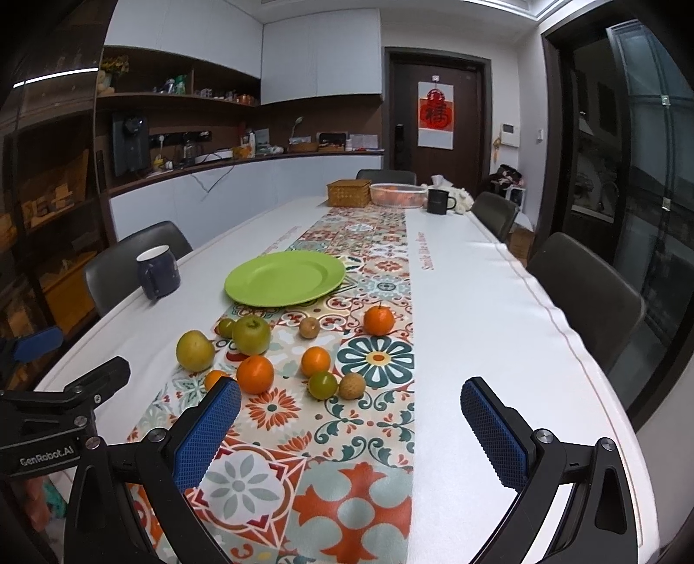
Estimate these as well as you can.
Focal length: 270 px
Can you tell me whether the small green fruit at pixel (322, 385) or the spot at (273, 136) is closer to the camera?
the small green fruit at pixel (322, 385)
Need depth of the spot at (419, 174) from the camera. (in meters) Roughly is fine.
roughly 2.30 metres
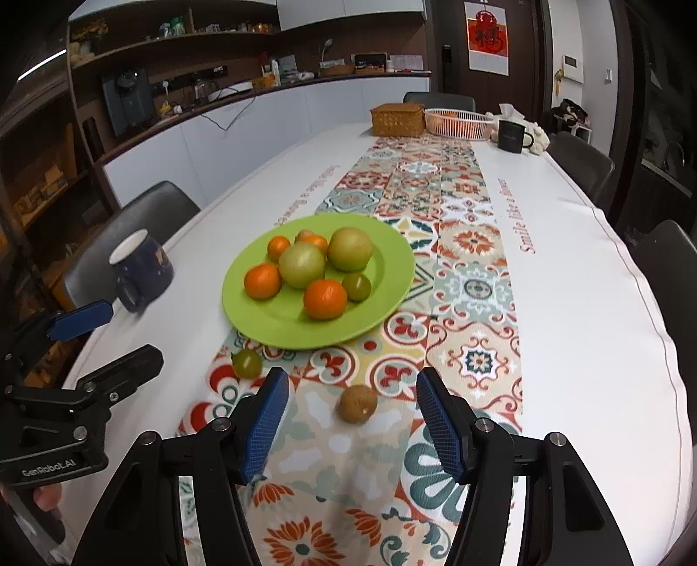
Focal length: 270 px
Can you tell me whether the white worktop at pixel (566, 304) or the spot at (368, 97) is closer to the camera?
the white worktop at pixel (566, 304)
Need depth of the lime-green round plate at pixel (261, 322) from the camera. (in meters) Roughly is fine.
roughly 0.25 metres
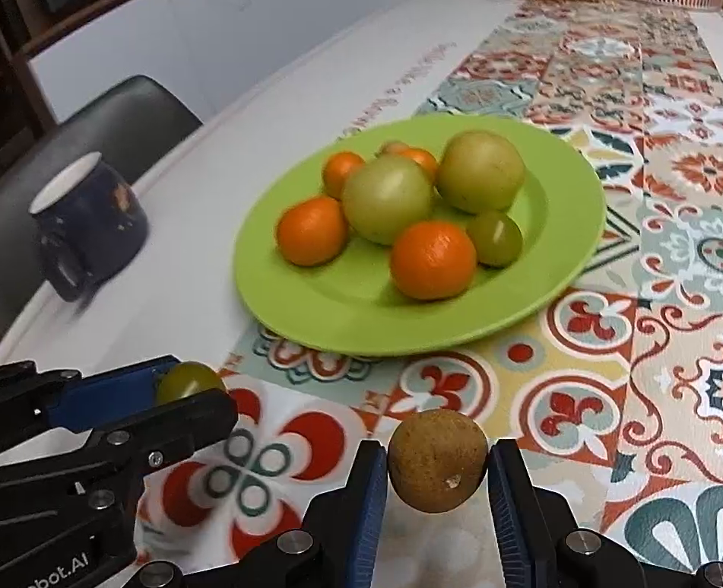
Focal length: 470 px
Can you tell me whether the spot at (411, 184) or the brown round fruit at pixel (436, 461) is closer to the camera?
the brown round fruit at pixel (436, 461)
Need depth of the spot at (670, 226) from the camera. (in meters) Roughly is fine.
roughly 0.23 metres
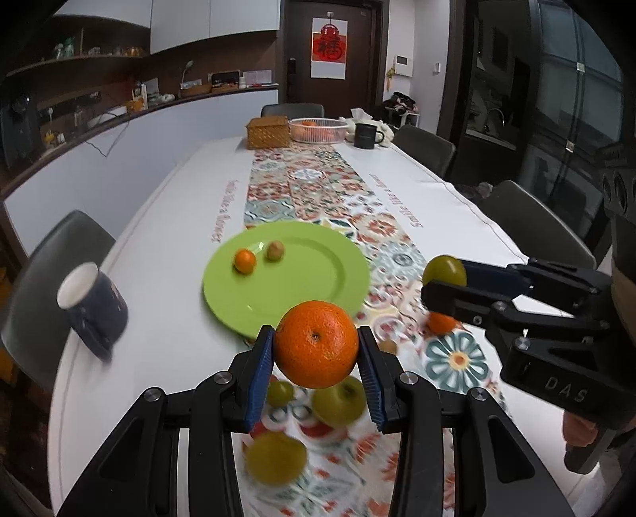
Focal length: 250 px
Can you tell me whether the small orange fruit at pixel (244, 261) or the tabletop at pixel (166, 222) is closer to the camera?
the small orange fruit
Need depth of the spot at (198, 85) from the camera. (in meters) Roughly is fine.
roughly 1.36 metres
